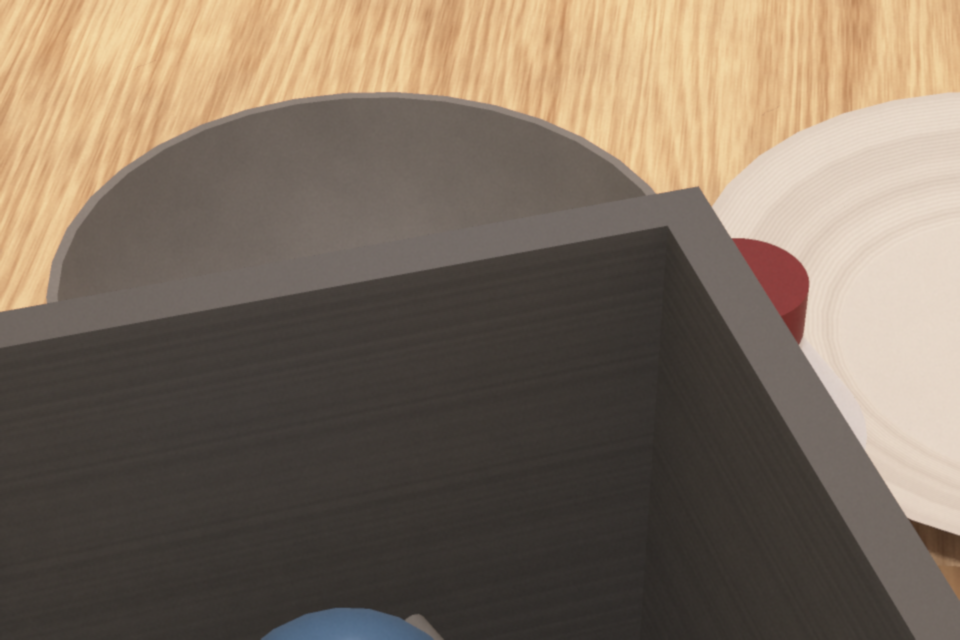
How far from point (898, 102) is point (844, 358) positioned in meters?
0.116

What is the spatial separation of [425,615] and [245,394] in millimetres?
72

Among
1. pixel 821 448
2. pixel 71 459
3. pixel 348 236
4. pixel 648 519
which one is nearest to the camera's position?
pixel 821 448

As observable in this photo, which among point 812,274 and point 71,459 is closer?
point 71,459

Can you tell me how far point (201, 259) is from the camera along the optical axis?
2.360 ft

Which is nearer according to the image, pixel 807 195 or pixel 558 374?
pixel 558 374

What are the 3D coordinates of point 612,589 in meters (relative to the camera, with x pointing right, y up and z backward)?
(0.026, -0.053, -0.476)

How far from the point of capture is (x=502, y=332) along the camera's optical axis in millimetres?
425

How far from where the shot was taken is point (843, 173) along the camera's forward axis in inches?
30.82

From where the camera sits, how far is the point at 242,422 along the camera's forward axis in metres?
0.420

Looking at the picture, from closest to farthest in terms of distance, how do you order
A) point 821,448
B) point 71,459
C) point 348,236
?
point 821,448 < point 71,459 < point 348,236

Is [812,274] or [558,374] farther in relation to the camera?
[812,274]

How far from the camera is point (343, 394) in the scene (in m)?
0.423

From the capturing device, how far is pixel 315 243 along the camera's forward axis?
28.95 inches

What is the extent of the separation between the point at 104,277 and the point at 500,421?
275mm

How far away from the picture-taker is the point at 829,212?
2.534ft

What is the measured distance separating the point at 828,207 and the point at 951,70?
11.4 centimetres

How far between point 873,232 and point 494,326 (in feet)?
1.218

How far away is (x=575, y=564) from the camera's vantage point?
46.8 centimetres

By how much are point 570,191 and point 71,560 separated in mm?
314

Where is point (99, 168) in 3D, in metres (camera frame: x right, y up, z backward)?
(-0.128, 0.051, -0.809)

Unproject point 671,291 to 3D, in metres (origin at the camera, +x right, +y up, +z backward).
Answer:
(0.034, 0.005, -0.426)

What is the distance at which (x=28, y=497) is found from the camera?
0.416 meters
